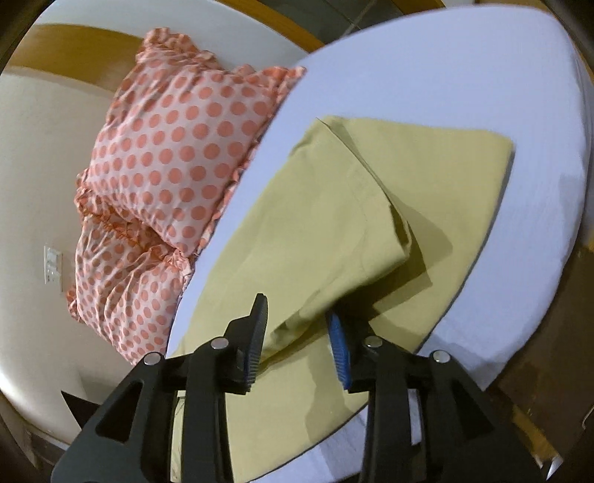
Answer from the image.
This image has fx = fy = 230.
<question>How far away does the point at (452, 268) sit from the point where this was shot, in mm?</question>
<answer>80 mm</answer>
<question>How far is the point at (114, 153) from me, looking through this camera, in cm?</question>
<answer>32.7 cm</answer>
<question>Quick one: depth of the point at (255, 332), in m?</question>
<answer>0.086 m</answer>
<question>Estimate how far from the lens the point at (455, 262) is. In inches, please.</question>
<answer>3.1 in</answer>
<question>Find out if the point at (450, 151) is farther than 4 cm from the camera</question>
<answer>yes</answer>
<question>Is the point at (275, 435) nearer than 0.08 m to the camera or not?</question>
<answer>no</answer>
